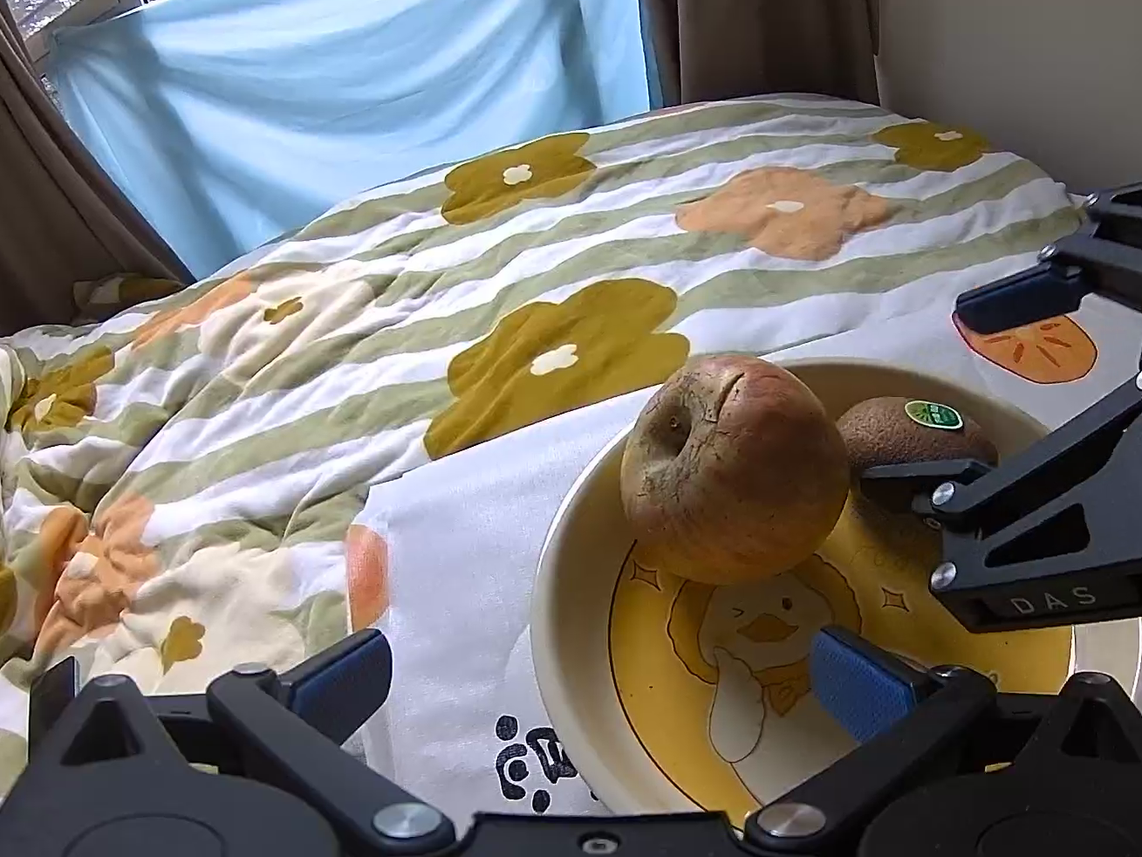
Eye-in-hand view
Which horizontal direction does the kiwi take toward the apple in this image, right or left?
=> Left
If a person carried the apple to the white cloth at x=453, y=578, would they be moving it farther from the camera or closer to the camera?
=> Farther
The apple narrower than 20cm? Reply YES or NO.
=> YES
I need the apple at the white cloth at x=453, y=578. Do I move it left or right in the picture?
=> Left
Taking the kiwi as the fixed target, in which direction, right or left, must the bowl at x=562, y=569 travel within the frame?
=> Right
Which vertical direction in the image is the kiwi from the white cloth at x=453, y=578? Answer up or down.
=> Up
